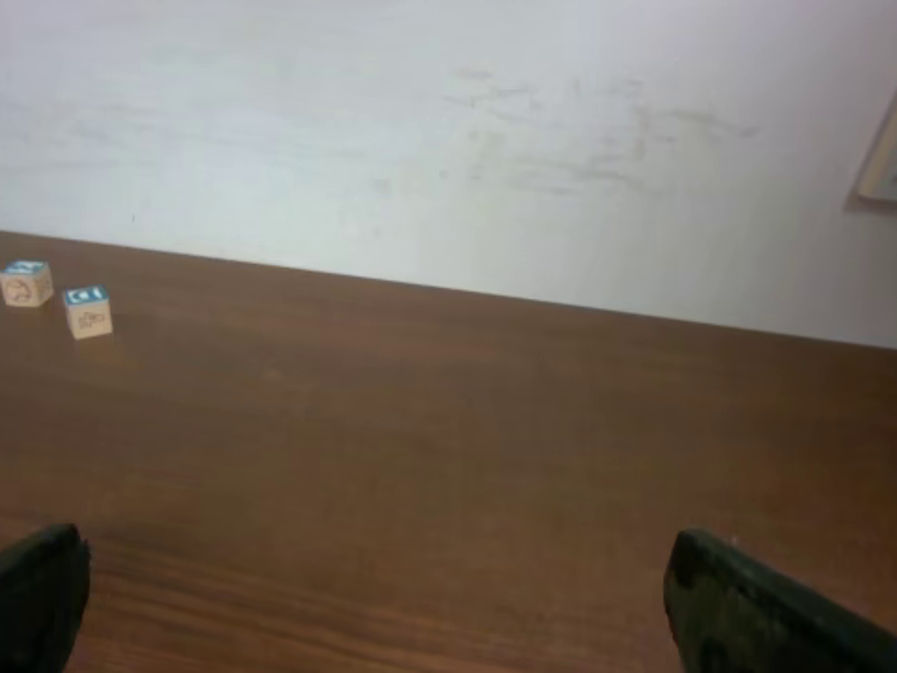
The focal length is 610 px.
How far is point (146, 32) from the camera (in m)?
0.56
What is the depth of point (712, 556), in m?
0.08
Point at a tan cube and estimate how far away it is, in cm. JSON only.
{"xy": [28, 288], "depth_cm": 52.1}
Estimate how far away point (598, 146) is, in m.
0.55
